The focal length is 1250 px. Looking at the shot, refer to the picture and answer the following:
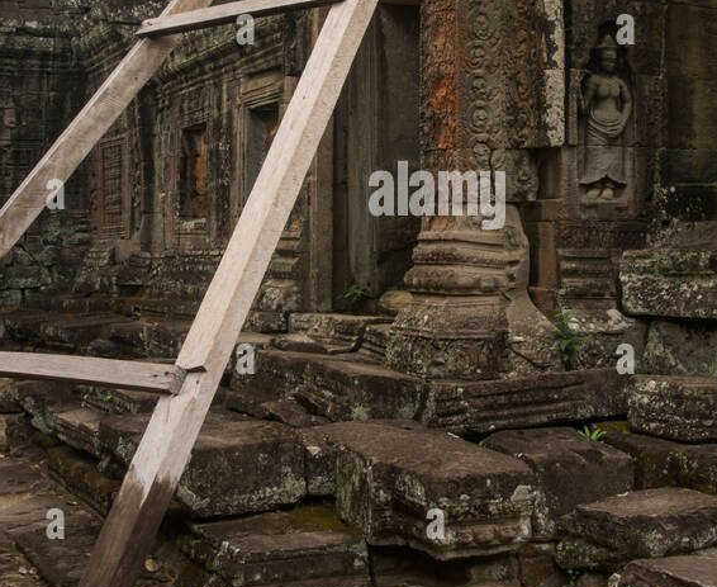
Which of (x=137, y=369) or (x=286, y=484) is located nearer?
(x=137, y=369)

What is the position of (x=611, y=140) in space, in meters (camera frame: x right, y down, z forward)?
(1.40, -0.85, 6.83)

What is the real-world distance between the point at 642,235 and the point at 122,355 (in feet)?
22.2

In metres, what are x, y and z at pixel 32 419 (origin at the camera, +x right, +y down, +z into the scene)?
(-2.43, 0.93, 9.59)

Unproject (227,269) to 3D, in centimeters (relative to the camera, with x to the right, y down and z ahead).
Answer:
(-45, -8, 432)

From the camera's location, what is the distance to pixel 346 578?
541cm

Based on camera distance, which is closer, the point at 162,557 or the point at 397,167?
the point at 162,557

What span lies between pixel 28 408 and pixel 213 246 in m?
3.66

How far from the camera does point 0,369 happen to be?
15.6 ft

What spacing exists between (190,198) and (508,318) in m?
8.19

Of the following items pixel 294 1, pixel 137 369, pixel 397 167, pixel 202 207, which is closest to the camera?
pixel 137 369

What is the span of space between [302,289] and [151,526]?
198 inches

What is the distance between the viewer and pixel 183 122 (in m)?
14.1

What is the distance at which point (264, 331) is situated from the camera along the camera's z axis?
9.12 metres

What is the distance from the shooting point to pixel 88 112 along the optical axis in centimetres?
556

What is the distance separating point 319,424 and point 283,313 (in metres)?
2.51

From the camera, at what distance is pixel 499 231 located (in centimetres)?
678

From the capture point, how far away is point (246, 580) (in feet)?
17.3

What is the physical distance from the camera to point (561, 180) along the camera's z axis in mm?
6744

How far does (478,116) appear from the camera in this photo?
265 inches

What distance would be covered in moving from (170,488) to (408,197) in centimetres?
418

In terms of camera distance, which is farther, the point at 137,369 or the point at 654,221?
the point at 654,221

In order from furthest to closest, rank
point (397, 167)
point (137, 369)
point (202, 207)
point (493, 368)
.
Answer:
point (202, 207) > point (397, 167) > point (493, 368) > point (137, 369)
